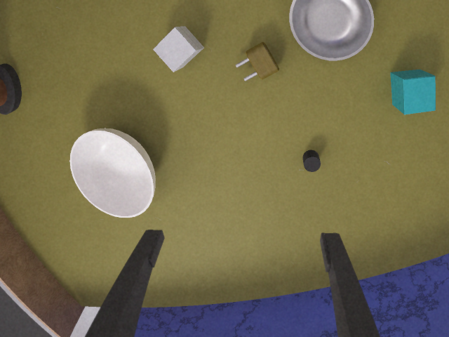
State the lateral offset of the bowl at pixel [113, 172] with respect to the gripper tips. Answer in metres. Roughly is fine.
In the left-right direction, the bowl at pixel [113, 172] is displaced from the claw by 0.23 m to the left.
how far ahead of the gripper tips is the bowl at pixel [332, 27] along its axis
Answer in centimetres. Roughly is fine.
Looking down the gripper's axis, the fingertips are behind the bowl at pixel [332, 27] by 26 cm.
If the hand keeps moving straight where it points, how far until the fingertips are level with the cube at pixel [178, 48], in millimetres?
For the fingertips to be even with the cube at pixel [178, 48], the arm must advance 229 mm.
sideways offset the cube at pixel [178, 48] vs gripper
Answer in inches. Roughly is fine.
The sideways correction needed to align the end effector with the cube at pixel [178, 48] is 3 in to the left.
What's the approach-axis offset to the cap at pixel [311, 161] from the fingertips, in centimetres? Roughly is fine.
For the fingertips to be even with the cap at pixel [311, 161], the arm must advance 23 cm.
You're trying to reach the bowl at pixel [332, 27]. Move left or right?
To center on the bowl at pixel [332, 27], the arm must translate right.
